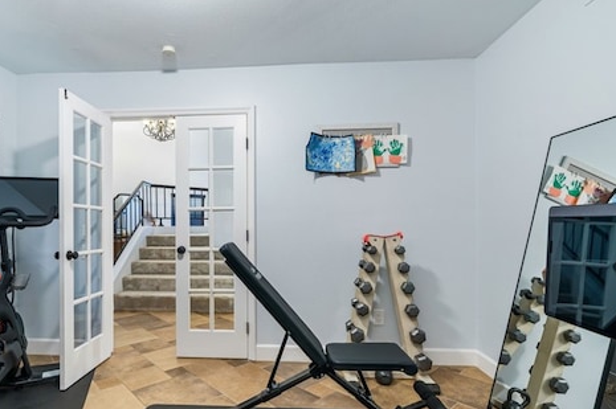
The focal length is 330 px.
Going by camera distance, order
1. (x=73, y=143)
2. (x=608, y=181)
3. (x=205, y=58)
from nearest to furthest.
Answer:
(x=608, y=181) < (x=73, y=143) < (x=205, y=58)

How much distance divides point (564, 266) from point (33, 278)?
3.76 meters

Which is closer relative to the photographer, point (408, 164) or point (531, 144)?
point (531, 144)

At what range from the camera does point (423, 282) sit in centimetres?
292

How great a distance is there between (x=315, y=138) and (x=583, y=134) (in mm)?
1696

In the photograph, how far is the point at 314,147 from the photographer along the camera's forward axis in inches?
114

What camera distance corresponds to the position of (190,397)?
2.13 metres

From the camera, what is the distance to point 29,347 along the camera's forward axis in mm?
2661

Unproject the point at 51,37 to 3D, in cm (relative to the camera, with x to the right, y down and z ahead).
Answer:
(-193, -124, 235)

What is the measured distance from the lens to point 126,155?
24.6 feet

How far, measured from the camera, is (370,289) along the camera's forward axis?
261 centimetres

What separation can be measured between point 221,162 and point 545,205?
238 centimetres

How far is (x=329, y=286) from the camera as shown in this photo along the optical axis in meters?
2.88

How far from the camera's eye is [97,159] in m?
2.66

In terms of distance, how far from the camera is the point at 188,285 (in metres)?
2.82

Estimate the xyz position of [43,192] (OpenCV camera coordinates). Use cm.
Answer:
(-201, -9, 228)

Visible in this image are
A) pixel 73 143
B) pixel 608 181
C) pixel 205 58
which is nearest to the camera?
pixel 608 181

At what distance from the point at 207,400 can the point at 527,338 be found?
6.84 feet

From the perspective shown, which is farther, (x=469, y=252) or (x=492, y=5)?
(x=469, y=252)

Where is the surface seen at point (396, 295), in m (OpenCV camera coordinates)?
(0.68, 0.74, 2.67)

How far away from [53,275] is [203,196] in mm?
1671

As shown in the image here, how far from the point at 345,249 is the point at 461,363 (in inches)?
53.7

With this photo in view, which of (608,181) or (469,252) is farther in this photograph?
(469,252)
